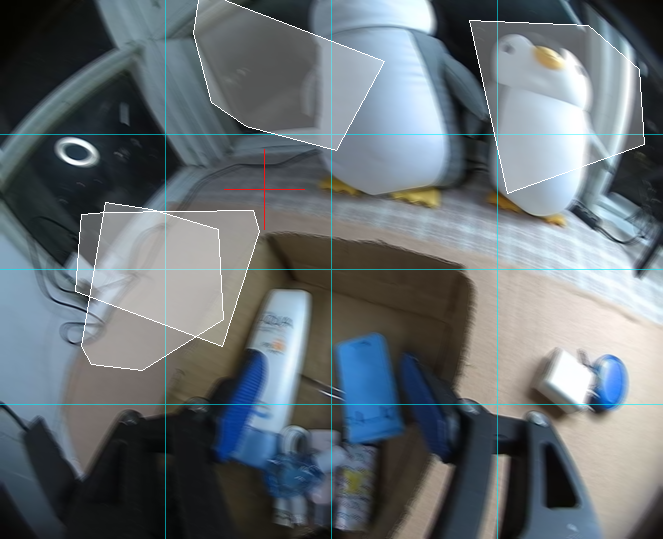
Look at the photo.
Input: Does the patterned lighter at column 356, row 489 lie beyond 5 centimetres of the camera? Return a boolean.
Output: true
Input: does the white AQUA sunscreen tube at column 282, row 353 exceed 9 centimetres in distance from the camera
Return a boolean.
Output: true
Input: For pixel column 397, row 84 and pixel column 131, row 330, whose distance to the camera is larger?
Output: pixel column 131, row 330
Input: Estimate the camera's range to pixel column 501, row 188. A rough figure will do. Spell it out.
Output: twenty-three centimetres
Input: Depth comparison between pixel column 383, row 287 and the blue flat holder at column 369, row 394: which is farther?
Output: pixel column 383, row 287
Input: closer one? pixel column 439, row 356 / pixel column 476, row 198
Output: pixel column 439, row 356
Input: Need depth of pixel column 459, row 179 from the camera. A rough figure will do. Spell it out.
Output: twenty-eight centimetres
